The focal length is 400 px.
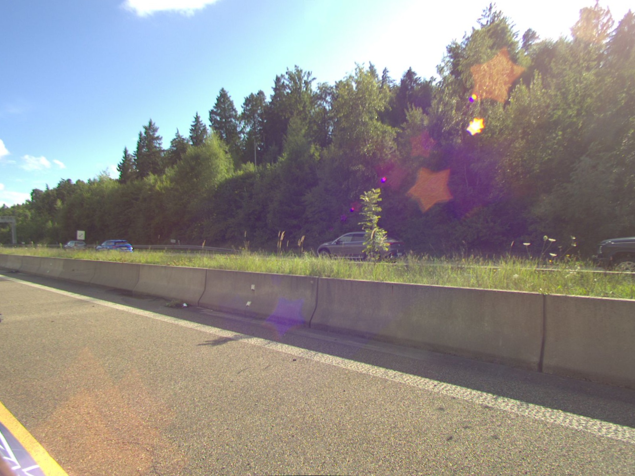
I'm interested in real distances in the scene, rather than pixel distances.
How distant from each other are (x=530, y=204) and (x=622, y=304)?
24.0 m

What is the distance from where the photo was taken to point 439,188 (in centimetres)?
3002

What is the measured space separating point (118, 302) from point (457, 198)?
22449 mm

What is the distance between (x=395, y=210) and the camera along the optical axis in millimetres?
30646

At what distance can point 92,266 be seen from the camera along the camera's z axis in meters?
14.0

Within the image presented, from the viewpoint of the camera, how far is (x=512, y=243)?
25.1m

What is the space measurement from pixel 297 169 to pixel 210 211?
14372 millimetres

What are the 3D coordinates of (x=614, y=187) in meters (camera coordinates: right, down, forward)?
(14.07, -2.36, 18.95)

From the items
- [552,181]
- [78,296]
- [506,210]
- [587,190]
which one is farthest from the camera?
[506,210]

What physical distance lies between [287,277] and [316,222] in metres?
29.8

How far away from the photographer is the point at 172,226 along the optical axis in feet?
180

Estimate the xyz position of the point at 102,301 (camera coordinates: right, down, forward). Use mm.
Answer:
(-5525, 1587, 10098)

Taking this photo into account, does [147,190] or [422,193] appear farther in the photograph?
[147,190]

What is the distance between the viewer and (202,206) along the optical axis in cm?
4735

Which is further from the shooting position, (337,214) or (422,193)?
(337,214)

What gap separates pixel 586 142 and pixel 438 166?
856 cm

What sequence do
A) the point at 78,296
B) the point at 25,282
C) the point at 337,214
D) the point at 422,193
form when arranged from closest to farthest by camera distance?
the point at 78,296 → the point at 25,282 → the point at 422,193 → the point at 337,214

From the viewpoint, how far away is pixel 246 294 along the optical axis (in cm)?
810

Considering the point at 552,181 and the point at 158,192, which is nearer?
the point at 552,181

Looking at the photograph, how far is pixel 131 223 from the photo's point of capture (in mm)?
61688

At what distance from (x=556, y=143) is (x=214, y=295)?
24.4 m

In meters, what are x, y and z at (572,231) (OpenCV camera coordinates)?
(14.01, -0.33, 21.93)

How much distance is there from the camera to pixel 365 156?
31.9m
